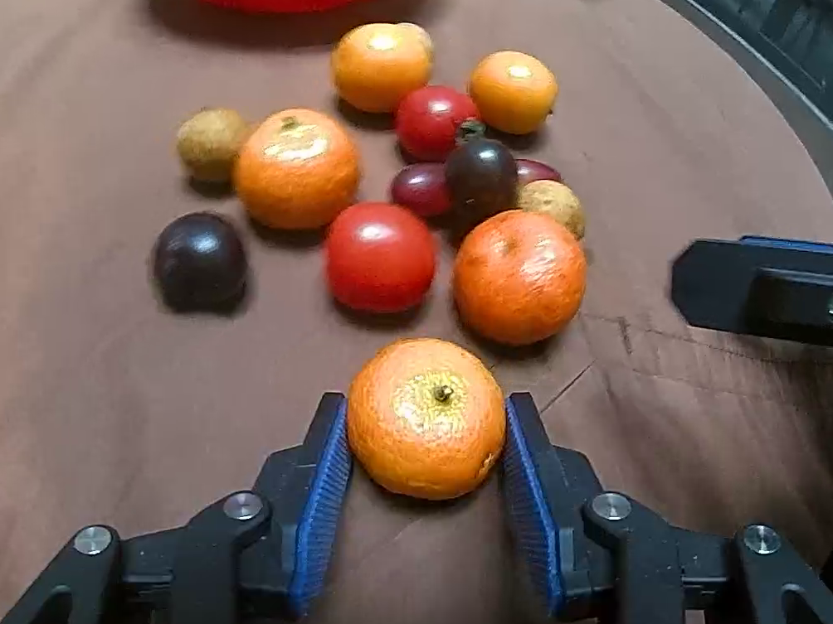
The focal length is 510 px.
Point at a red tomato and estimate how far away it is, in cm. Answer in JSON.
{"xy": [379, 247], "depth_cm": 13.4}
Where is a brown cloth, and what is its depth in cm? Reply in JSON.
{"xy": [37, 404], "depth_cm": 11.2}
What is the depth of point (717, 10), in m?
1.881
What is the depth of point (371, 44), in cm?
18.2
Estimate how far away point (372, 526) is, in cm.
11.5
